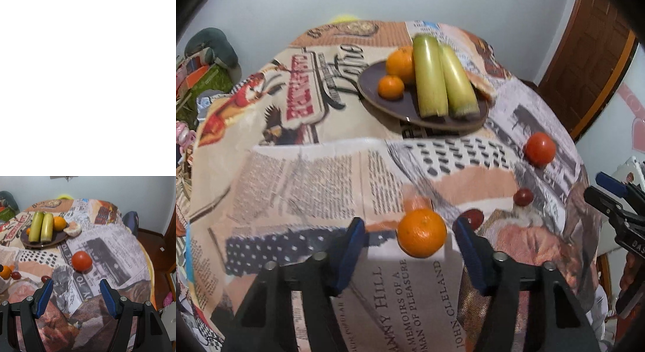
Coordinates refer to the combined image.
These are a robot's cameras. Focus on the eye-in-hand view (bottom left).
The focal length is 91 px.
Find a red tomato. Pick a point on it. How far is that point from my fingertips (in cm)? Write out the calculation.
Where the fingertips would meet: at (76, 283), depth ≈ 12.9 cm
Red tomato: at (81, 260), depth ≈ 20.1 cm
Ahead = object depth - fingertip depth = 20.1 - 12.9 = 7.2 cm
Right of the fingertips ≈ 1.2 cm
Down from the fingertips ≈ -3.1 cm
Total distance = sqrt(ahead^2 + right^2 + down^2) = sqrt(7.2^2 + 1.2^2 + (-3.1)^2) = 7.9 cm
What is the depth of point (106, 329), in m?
0.13
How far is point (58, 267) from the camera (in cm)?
23.1
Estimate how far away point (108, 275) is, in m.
0.21
